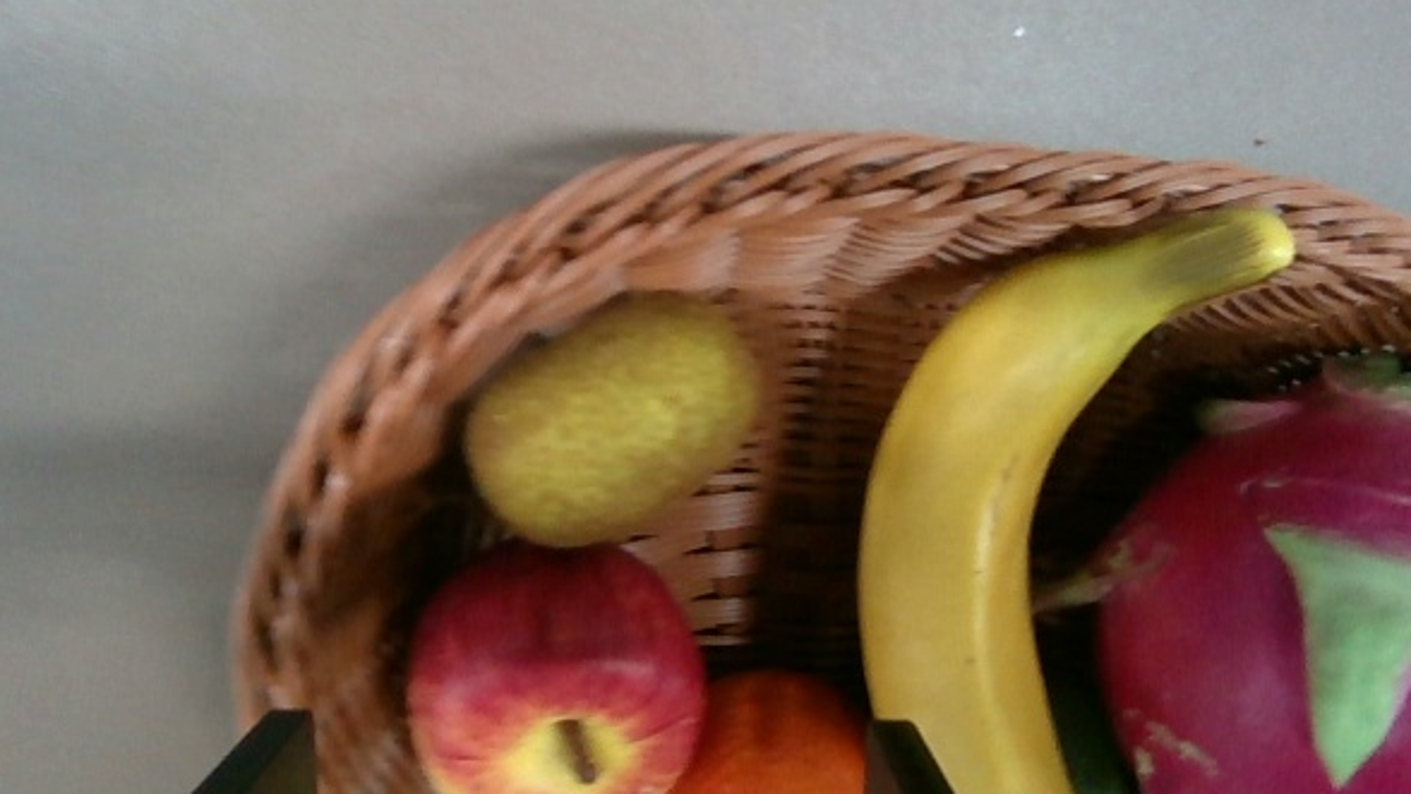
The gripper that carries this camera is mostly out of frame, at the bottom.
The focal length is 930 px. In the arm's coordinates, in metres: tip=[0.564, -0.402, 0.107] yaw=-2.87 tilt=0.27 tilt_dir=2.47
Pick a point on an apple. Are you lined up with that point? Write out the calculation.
Apple: at (555, 660)
Spot straight below the gripper: (574, 660)
Offset right in the picture ≈ -0.004 m
Offset up in the picture ≈ 0.000 m
Picture right, in the arm's axes = (cos(yaw), sin(yaw)) = (cos(-2.87), sin(-2.87)) = (-0.963, -0.268)
Picture up, in the arm's axes = (-sin(yaw), cos(yaw)) = (0.268, -0.963)
Move = offset right · picture right + offset up · picture up = -0.004 · (-0.963, -0.268) + 0.000 · (0.268, -0.963) = (0.004, 0.001) m
New position = tip + move = (0.564, -0.402) + (0.004, 0.001) = (0.568, -0.401) m
Distance to move = √(0.004² + 0.001²) = 0.004 m
Lined up (within 0.02 m)? 0.004 < 0.02, so yes
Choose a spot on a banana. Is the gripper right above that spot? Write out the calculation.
Banana: at (992, 397)
Spot straight below the gripper: (574, 660)
Offset right in the picture ≈ 0.098 m
Offset up in the picture ≈ 0.049 m
Picture right, in the arm's axes = (cos(yaw), sin(yaw)) = (cos(-2.87), sin(-2.87)) = (-0.963, -0.268)
Picture up, in the arm's axes = (-sin(yaw), cos(yaw)) = (0.268, -0.963)
Move = offset right · picture right + offset up · picture up = 0.098 · (-0.963, -0.268) + 0.049 · (0.268, -0.963) = (-0.081, -0.073) m
New position = tip + move = (0.564, -0.402) + (-0.081, -0.073) = (0.483, -0.475) m
Distance to move = √((-0.081)² + (-0.073)²) = 0.109 m
Lined up (within 0.02 m)? 0.109 ≥ 0.02, so no
